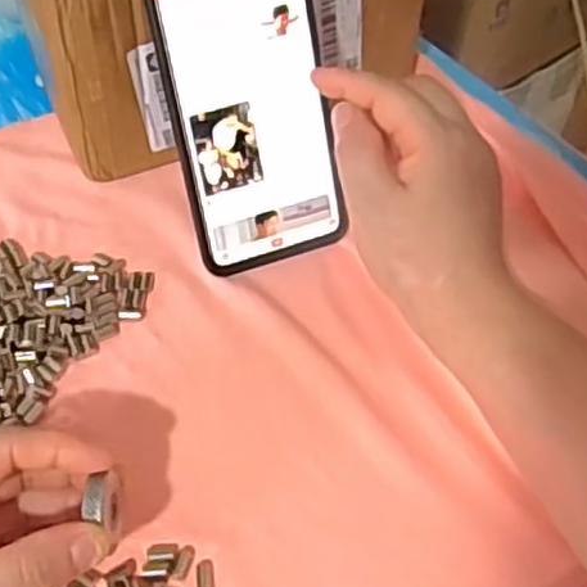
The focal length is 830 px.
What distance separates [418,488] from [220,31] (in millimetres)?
216

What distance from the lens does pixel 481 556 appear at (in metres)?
0.351

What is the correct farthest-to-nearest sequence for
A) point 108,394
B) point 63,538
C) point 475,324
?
point 108,394 > point 475,324 > point 63,538

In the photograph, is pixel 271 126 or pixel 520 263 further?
pixel 520 263

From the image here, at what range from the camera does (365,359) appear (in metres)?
0.401

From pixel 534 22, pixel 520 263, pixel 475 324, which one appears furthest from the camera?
pixel 534 22

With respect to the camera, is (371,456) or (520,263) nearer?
(371,456)

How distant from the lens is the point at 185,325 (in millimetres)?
408

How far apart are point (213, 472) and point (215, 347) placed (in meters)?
0.062

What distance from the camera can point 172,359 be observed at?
0.397 meters

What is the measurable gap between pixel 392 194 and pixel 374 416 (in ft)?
0.330

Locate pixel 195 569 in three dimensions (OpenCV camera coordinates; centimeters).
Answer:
(-3.9, 10.7, 33.9)

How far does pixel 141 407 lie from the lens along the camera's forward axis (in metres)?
0.382

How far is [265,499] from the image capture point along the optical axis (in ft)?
1.180

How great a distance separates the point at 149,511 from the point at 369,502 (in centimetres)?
9.1

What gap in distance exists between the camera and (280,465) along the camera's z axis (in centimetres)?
36.9

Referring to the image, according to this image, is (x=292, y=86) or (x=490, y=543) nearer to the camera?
(x=490, y=543)

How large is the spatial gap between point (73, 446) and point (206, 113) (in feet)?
0.544

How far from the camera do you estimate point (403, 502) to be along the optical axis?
36.2 centimetres

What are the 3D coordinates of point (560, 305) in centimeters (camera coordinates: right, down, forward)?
(12.9, 0.4, 43.1)

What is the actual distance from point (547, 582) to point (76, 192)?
0.293 metres

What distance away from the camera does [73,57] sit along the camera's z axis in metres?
0.379

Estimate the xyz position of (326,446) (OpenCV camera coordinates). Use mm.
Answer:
(13, 65, 376)
